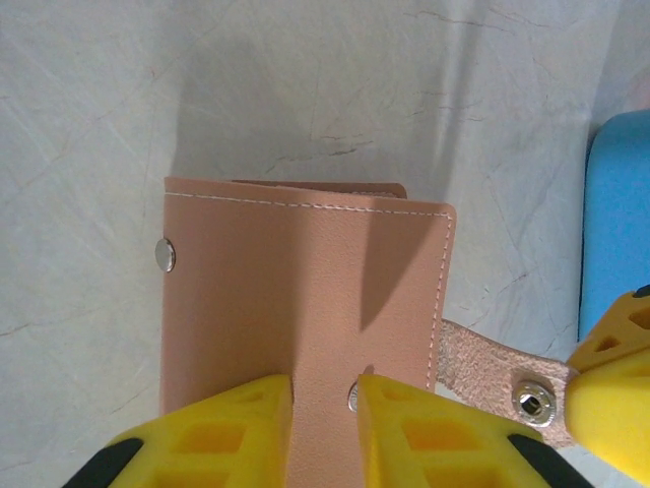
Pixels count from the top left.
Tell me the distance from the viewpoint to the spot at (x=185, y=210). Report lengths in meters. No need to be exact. About 0.08 meters from the camera.
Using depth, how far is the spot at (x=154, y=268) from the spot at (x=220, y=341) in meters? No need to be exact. 0.02 meters
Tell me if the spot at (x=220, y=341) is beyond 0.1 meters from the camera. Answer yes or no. no
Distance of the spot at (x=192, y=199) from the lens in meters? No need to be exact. Roughly 0.08 meters.
